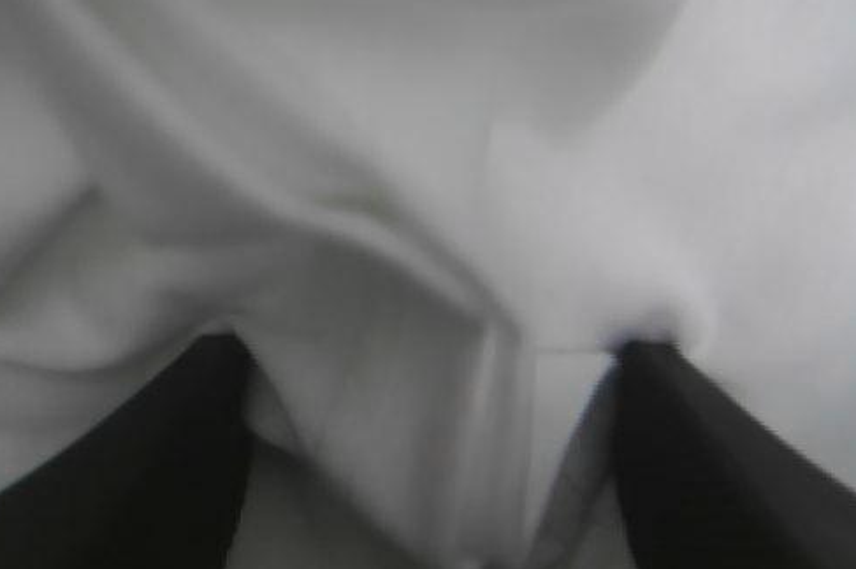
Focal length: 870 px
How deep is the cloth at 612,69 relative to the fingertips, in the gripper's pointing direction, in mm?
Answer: 11 mm
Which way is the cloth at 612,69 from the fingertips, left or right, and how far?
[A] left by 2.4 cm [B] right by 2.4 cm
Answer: B
